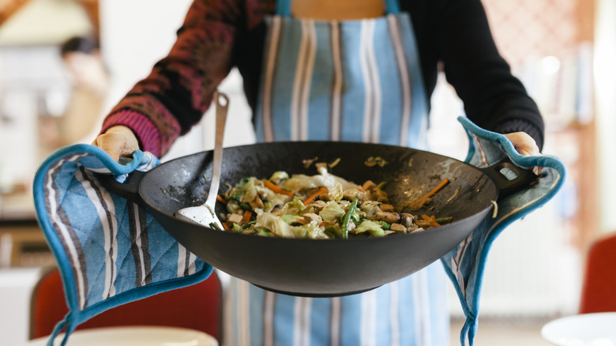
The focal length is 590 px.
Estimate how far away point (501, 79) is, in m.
0.86
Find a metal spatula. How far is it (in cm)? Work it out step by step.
Pixel: (216, 164)
Opposite edges: (202, 224), (224, 95)
Size in pixels = √((224 - 202)² + (224 - 95)²) = 131 px
True size ≈ 15.4 cm
Depth = focal length × true size / size in pixels = 590 × 15.4 / 131 = 69.4 cm
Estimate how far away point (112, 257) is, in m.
0.65
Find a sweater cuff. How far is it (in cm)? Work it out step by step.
Pixel: (137, 128)
Opposite edges: (110, 114), (159, 144)
Size in pixels = √((159 - 110)² + (144 - 114)²) = 57 px
True size ≈ 7.5 cm
Depth = focal length × true size / size in pixels = 590 × 7.5 / 57 = 77.6 cm
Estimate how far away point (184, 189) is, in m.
0.70
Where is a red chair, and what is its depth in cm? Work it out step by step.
Pixel: (134, 313)
Opposite edges: (31, 308), (221, 308)
Size in pixels = 221 - 31 = 190 px
True size ≈ 38.2 cm
Depth = focal length × true size / size in pixels = 590 × 38.2 / 190 = 118.6 cm
